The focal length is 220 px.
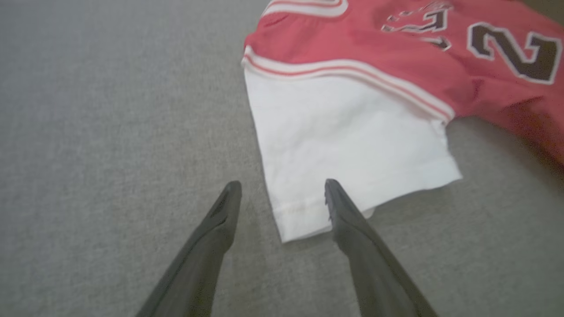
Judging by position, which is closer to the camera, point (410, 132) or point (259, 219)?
point (259, 219)

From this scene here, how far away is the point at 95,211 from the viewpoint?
0.10 m

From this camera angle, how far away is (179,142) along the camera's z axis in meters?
0.12

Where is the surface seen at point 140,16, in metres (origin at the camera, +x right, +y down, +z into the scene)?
(-0.124, -0.133, 0.181)

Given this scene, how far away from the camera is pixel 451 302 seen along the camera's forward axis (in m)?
0.11

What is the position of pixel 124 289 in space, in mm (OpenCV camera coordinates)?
(-67, 52, 88)

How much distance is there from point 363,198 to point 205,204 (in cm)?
8.1

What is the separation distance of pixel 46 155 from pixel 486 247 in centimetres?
25.4

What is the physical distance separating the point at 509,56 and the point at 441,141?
13.4 cm

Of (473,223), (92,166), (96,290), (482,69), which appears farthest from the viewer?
(482,69)

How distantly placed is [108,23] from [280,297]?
0.24 m

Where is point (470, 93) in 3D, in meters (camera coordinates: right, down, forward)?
(0.135, -0.054, 0.149)

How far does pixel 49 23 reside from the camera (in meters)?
0.16

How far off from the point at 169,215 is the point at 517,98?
228mm

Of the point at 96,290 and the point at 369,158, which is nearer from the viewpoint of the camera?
the point at 96,290

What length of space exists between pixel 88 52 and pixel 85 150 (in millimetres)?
90

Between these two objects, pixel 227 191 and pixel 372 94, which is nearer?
pixel 227 191

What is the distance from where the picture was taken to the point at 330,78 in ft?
0.47

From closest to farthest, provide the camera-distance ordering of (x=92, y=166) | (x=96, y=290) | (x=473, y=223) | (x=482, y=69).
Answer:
1. (x=96, y=290)
2. (x=92, y=166)
3. (x=473, y=223)
4. (x=482, y=69)

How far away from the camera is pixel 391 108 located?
0.14 m

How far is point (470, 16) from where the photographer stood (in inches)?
7.75

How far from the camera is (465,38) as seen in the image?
0.603 ft

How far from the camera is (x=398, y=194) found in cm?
11.2
